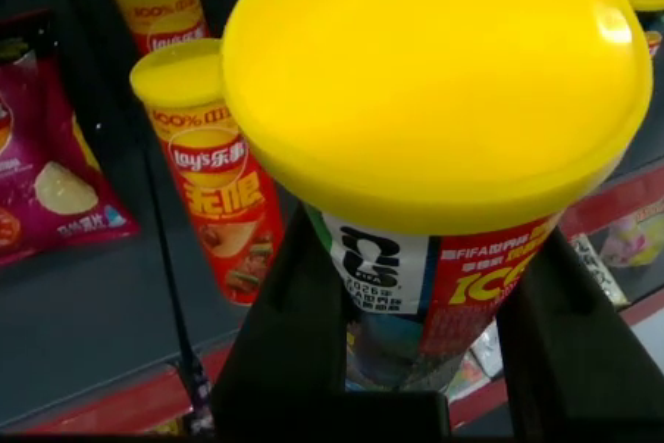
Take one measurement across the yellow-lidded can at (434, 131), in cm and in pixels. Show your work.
Physical span ≈ 5.0 cm
Edge pixels: (293, 193), (643, 41)
Span in pixels = √((643 − 293)² + (193 − 41)²) = 382 px
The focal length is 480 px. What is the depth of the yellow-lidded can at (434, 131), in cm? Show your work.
Depth = focal length × physical span / span in pixels = 480 × 5.0 / 382 = 6.3 cm
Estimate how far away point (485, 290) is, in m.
0.077
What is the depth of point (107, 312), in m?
0.401
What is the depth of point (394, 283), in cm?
7.5
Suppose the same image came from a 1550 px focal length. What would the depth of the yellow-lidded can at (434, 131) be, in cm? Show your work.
Depth = focal length × physical span / span in pixels = 1550 × 5.0 / 382 = 20.3 cm
